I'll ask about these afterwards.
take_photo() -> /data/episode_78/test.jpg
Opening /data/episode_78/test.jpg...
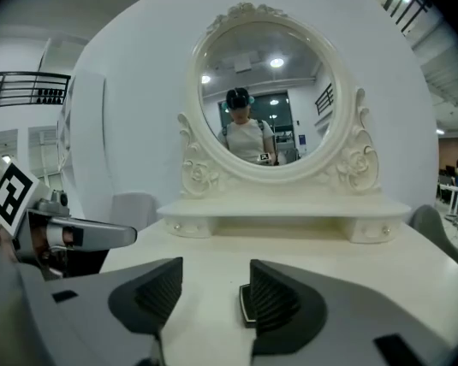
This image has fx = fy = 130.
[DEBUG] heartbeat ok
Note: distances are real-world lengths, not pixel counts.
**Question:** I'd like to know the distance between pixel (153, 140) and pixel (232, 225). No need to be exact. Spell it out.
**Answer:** fifty-two centimetres

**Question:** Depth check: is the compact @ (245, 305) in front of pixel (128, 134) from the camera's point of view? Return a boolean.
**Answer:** true

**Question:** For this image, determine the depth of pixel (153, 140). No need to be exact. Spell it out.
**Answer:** fifty-five centimetres

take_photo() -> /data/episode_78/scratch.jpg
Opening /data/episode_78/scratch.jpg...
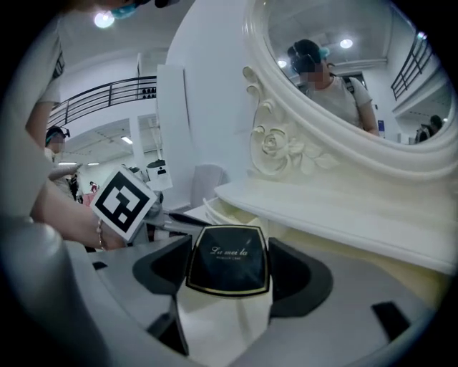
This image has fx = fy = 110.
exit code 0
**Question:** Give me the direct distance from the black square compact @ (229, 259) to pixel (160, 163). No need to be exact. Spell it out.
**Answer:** two hundred thirty centimetres

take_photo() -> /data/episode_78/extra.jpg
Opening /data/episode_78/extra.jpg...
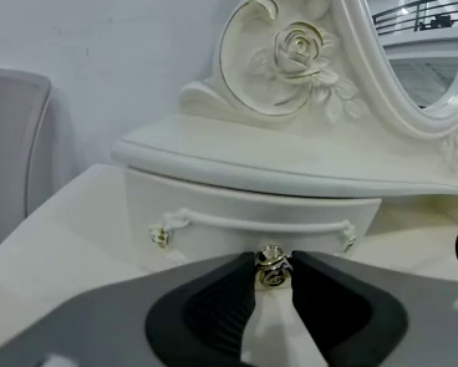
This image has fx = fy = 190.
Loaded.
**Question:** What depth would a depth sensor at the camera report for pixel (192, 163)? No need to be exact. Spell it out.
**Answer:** nine centimetres

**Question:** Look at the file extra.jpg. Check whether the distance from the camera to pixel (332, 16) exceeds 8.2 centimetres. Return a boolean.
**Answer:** true

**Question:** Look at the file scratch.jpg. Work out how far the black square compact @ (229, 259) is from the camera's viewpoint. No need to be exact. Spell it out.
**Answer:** nine centimetres

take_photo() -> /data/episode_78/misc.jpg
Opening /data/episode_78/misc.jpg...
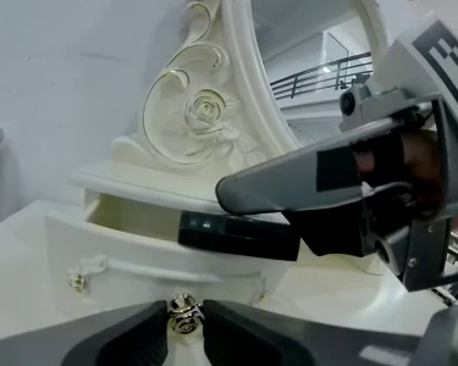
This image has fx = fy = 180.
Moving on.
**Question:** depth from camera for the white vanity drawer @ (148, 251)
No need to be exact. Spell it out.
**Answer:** nine centimetres

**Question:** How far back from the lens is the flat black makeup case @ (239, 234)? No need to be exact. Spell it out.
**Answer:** ten centimetres

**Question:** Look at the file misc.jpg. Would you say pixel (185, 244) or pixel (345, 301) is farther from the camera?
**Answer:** pixel (345, 301)

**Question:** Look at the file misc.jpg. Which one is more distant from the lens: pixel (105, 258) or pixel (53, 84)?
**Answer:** pixel (53, 84)

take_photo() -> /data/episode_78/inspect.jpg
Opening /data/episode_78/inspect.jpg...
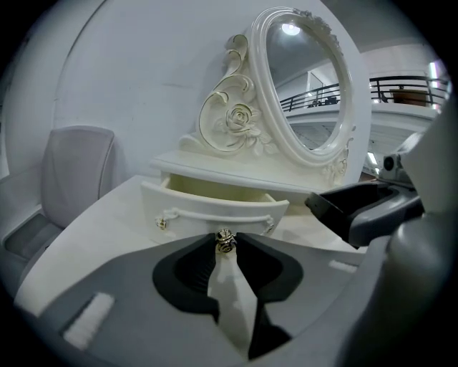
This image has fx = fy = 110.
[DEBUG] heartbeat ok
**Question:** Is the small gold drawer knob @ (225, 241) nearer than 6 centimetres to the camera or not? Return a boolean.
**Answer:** false

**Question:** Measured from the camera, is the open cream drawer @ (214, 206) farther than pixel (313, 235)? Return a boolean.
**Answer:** false

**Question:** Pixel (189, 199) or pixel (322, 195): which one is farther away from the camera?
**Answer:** pixel (322, 195)

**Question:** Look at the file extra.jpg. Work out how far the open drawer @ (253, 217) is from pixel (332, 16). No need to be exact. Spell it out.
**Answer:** twenty-four centimetres

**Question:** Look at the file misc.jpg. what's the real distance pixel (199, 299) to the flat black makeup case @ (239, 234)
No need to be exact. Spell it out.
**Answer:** five centimetres

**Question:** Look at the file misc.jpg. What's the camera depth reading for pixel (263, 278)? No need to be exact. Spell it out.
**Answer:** twelve centimetres

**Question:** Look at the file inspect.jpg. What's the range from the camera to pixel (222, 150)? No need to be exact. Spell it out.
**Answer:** twenty-four centimetres

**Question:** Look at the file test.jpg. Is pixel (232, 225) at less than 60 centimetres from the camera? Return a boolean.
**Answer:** true

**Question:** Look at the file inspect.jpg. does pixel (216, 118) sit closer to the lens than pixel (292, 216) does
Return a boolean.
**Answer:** true

